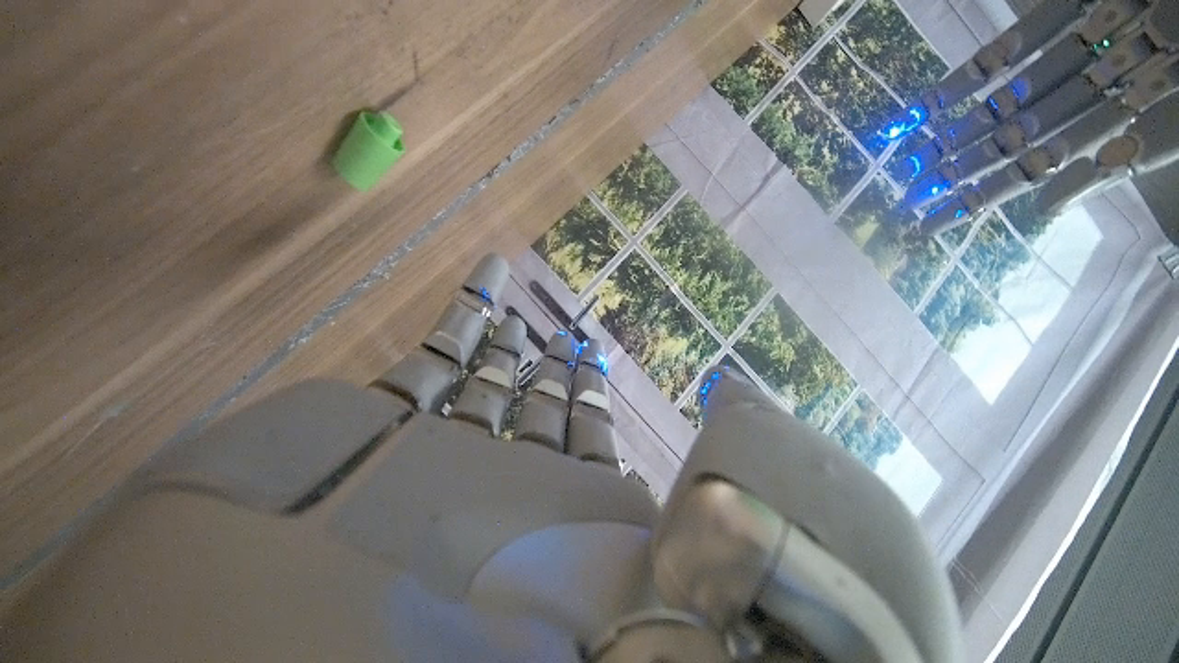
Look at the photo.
Q1. Please estimate the real-world length of the cap, taking its longest visible dimension. (in inches)
A1. About 1.2 inches

Q2. distance from camera to the cap? (in inches)
A2. About 6.4 inches

